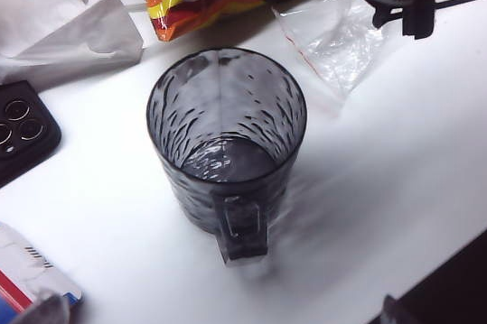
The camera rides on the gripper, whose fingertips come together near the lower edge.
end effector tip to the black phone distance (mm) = 246
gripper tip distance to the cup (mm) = 192
